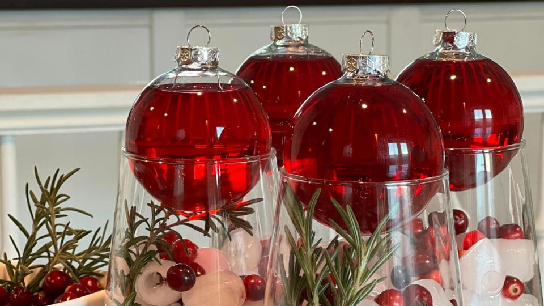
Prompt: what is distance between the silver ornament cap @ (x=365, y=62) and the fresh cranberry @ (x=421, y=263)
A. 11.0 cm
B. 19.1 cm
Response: A.

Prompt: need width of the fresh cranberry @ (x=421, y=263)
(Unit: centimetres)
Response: 1.7 cm

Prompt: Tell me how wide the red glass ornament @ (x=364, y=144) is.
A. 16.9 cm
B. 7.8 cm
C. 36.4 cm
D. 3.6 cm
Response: B.

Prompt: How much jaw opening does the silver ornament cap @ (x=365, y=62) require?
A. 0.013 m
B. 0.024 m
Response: B.

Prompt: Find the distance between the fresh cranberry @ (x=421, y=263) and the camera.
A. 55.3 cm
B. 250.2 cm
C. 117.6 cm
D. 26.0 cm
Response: A.

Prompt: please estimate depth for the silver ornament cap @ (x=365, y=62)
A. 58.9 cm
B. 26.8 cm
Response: A.

